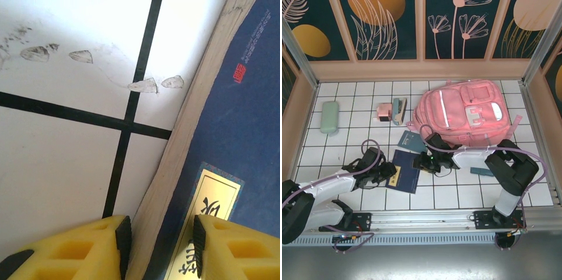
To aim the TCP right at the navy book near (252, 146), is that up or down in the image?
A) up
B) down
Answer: A)
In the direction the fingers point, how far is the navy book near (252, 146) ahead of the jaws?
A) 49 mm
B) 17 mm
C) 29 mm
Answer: C)
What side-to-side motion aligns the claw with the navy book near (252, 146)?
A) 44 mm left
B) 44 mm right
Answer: B)
